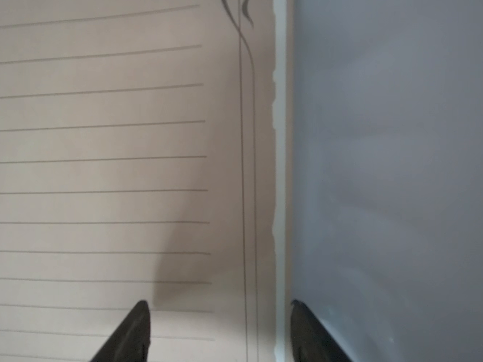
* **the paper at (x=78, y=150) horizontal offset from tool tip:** Left by 5 cm.
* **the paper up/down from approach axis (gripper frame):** Up by 5 cm.
